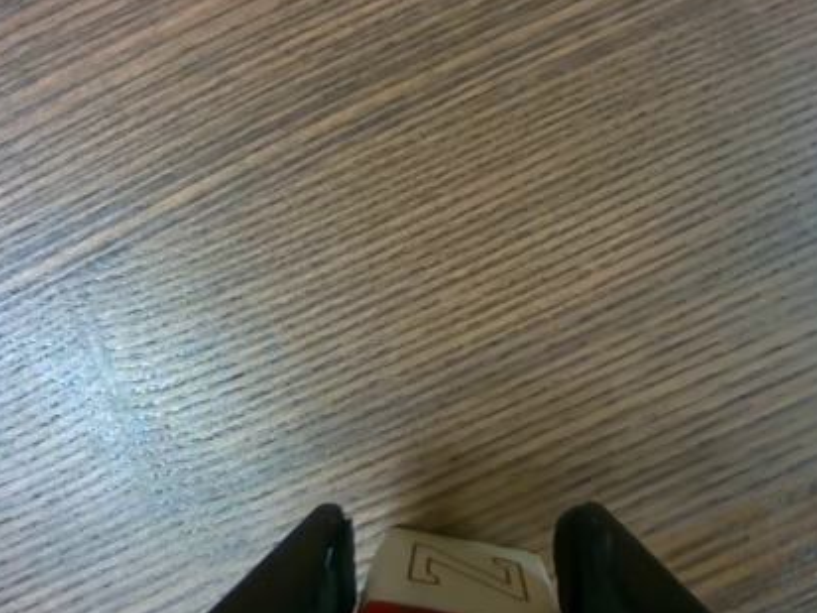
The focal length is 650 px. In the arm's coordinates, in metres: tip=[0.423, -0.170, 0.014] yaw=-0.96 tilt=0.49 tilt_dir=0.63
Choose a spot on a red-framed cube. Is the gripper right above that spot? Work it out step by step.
Red-framed cube: at (459, 598)
Where the gripper would land: (459, 539)
Gap right in the image ~ 0.000 m
Gap up in the image ~ -0.005 m
Image right, in the arm's axes = (cos(yaw), sin(yaw)) = (cos(-0.96), sin(-0.96)) = (0.574, -0.819)
Image up, in the arm's axes = (-sin(yaw), cos(yaw)) = (0.819, 0.574)
Move = gap right * image right + gap up * image up = 0.000 * (0.574, -0.819) + (-0.005) * (0.819, 0.574) = (-0.004, -0.003) m
Goal = tip + move = (0.423, -0.170) + (-0.004, -0.003) = (0.419, -0.173) m
Distance to move = sqrt((-0.004)**2 + (-0.003)**2) = 0.005 m
Lined up (within 0.02 m)? 0.005 < 0.02, so yes
